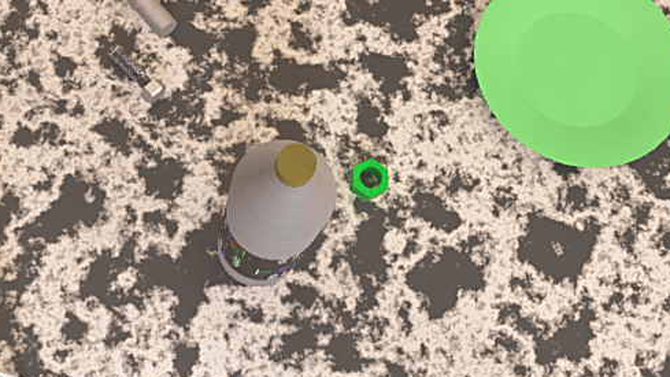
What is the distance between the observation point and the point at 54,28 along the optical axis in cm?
97.7

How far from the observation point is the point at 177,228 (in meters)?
0.942

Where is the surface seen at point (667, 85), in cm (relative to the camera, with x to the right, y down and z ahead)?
(37.9, -11.8, 107.4)

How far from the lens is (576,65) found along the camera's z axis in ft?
3.517

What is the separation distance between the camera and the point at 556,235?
40.01 inches

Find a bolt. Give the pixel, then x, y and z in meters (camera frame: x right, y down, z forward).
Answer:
(139, 76), at (-0.216, -0.124, 0.960)

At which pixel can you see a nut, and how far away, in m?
(374, 170), 0.986 m

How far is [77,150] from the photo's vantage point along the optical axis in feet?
3.101

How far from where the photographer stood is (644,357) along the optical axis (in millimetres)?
997

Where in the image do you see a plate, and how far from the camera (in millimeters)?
(580, 66), 1072 millimeters

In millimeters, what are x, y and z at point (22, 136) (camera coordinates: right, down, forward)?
(-342, -57, 938)

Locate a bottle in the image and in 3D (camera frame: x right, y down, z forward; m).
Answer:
[274, 210], at (-0.048, 0.017, 0.694)

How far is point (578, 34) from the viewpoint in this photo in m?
1.083

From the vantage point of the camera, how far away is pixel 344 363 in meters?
0.936
